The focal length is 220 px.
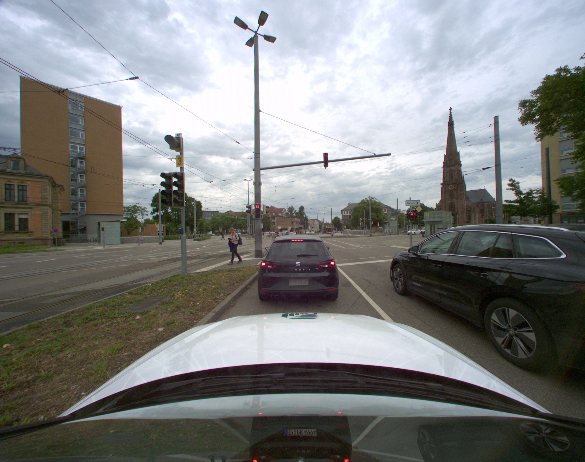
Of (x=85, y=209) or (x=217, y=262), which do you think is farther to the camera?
(x=85, y=209)

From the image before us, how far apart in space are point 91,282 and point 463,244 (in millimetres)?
10836

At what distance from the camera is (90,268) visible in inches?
433

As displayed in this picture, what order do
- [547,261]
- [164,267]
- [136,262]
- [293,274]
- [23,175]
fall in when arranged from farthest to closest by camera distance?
[23,175] > [136,262] > [164,267] > [293,274] > [547,261]

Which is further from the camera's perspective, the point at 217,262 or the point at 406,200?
the point at 406,200

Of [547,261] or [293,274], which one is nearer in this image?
[547,261]

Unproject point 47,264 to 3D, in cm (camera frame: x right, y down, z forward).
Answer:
(-1547, 210, 1359)

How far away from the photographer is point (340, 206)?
36.0 meters

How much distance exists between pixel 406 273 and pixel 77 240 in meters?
74.7

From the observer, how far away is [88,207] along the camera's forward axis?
57.0 metres

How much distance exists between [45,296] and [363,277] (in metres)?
9.01

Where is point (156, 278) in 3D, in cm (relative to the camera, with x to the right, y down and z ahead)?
(-506, 174, 792)

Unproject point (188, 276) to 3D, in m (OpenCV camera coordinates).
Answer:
(-3.71, 1.58, 7.50)

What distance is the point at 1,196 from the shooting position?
1211 inches

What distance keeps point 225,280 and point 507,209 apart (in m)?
26.4

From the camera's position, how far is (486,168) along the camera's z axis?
18.1m

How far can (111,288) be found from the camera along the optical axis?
21.3ft

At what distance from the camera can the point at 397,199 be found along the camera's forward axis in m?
54.7

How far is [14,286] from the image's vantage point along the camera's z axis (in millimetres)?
7142

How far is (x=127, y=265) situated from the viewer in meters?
11.8

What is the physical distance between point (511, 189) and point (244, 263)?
25642 millimetres

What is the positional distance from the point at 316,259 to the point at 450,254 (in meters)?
2.27

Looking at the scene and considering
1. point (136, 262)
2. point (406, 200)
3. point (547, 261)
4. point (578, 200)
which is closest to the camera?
point (547, 261)
